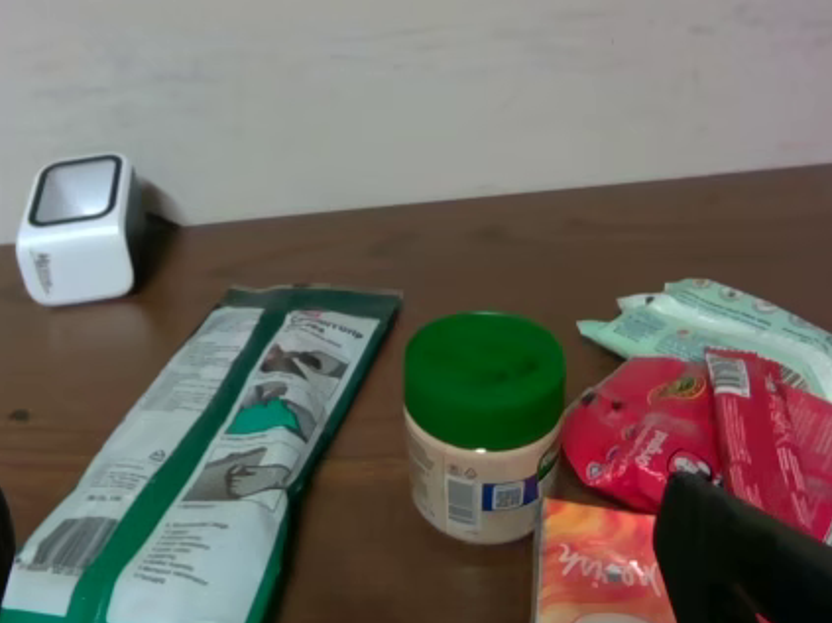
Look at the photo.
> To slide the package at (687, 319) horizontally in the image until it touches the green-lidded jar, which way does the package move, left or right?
left
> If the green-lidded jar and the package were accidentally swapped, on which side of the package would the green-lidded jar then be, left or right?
right
